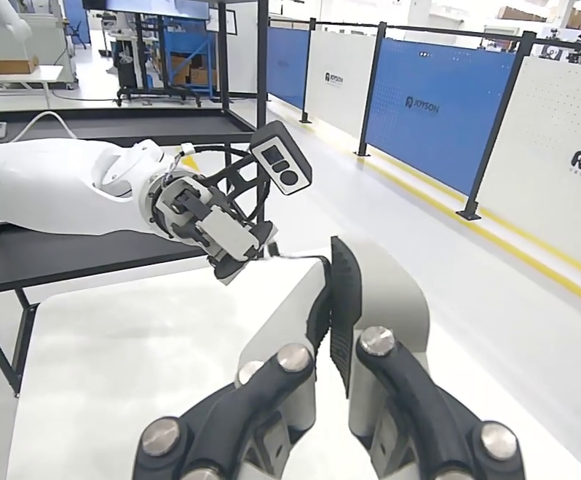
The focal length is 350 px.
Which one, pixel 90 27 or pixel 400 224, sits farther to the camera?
pixel 90 27

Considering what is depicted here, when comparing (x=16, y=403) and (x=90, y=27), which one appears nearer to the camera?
(x=16, y=403)

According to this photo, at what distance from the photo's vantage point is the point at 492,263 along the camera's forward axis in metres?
1.83

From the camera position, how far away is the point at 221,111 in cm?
110.2

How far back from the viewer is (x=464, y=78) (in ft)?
6.83

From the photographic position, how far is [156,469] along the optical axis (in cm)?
7.1

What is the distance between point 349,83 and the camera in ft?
10.26

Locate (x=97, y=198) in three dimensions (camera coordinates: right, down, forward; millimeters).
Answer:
(-197, -38, 383)

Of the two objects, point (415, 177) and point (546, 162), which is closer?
point (546, 162)

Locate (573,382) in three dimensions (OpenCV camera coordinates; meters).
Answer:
(1.080, 0.564, 1.214)

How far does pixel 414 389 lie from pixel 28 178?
17.00 inches

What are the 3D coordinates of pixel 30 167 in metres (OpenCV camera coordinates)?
(-0.263, -0.069, 0.383)

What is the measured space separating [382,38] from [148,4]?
193.8cm

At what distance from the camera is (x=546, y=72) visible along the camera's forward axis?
5.324 feet

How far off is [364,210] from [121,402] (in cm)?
194.5

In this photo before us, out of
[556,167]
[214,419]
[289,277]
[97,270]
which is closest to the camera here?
[214,419]

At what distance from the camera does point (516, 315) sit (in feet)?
4.91

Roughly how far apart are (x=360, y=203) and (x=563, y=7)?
516.5 centimetres

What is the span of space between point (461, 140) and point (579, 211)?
0.84 m

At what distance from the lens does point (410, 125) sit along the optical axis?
2540 millimetres

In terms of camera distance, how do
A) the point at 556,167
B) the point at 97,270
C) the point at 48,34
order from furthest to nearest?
the point at 48,34
the point at 556,167
the point at 97,270

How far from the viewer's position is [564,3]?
4.49m

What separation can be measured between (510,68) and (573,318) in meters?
1.37
